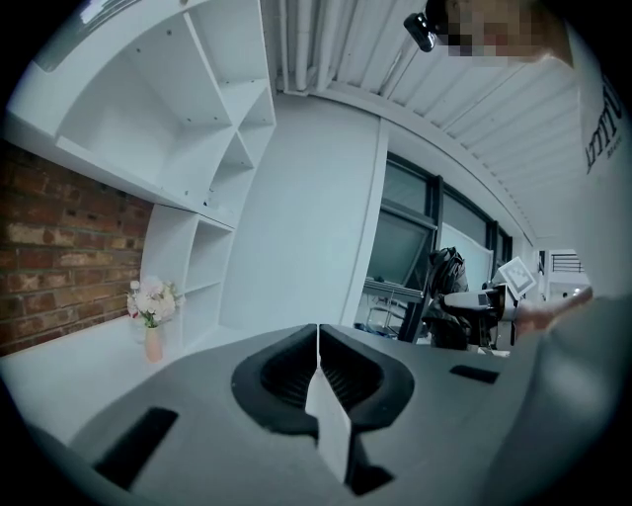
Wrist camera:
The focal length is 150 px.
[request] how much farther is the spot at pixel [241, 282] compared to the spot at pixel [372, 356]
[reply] around 845 mm
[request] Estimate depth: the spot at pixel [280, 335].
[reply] around 89 mm
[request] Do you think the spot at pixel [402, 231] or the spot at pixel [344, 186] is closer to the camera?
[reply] the spot at pixel [344, 186]
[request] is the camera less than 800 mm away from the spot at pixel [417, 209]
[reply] no
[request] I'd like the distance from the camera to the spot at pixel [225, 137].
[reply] around 365 mm
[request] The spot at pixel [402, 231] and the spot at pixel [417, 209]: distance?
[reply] around 449 mm
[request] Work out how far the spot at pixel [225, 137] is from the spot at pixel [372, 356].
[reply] around 618 mm
